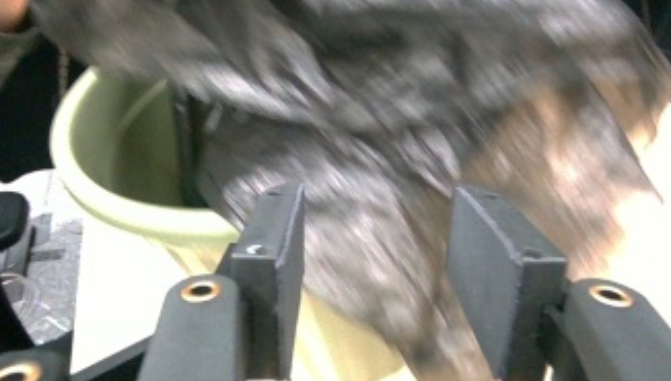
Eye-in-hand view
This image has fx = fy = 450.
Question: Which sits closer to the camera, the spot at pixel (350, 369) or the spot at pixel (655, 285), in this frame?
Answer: the spot at pixel (350, 369)

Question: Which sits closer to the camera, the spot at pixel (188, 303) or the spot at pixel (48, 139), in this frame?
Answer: the spot at pixel (188, 303)

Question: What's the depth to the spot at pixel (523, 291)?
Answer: about 7.0 centimetres

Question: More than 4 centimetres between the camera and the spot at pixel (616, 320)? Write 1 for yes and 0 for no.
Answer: 1

